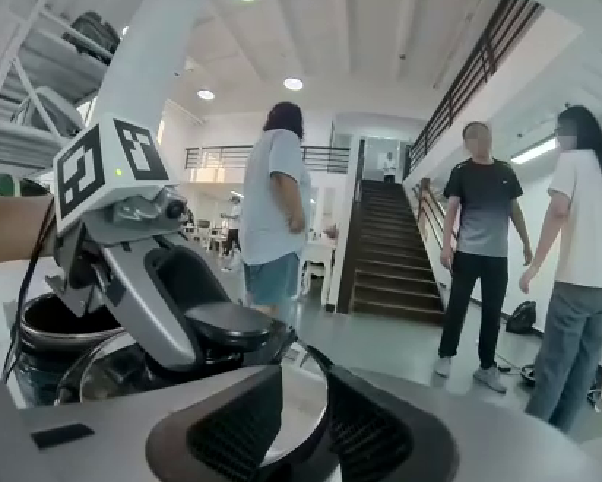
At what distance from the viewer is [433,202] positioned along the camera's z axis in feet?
12.275

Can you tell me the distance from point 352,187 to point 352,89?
5.838 metres

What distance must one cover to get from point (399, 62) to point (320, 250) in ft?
20.378

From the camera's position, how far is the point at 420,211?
416.7 centimetres

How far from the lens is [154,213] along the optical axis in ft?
0.507

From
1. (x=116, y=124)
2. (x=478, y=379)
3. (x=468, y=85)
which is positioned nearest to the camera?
(x=116, y=124)

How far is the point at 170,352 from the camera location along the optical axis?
0.111 meters

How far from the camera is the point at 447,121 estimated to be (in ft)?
10.607

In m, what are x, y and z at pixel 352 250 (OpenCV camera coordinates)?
(0.584, 0.103, 2.448)

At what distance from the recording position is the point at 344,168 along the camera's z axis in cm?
678.1

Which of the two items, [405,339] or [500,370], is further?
[405,339]

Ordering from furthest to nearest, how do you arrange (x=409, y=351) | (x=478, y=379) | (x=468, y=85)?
(x=468, y=85)
(x=409, y=351)
(x=478, y=379)

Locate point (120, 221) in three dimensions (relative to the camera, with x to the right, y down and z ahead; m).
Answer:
(-0.125, -0.016, 0.130)

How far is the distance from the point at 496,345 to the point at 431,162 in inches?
136.66

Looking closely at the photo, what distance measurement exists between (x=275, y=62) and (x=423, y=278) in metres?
7.200

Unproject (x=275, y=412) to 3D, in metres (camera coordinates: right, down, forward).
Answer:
(-0.013, 0.082, 0.088)

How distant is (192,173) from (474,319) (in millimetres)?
8507

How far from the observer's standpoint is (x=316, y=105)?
6.644 meters

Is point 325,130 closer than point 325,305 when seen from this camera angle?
No

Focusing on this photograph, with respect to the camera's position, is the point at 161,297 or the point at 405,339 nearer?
the point at 161,297

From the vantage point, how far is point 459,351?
1639 millimetres

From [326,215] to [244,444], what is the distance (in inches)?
257.09

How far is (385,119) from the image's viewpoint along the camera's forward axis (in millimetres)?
6446
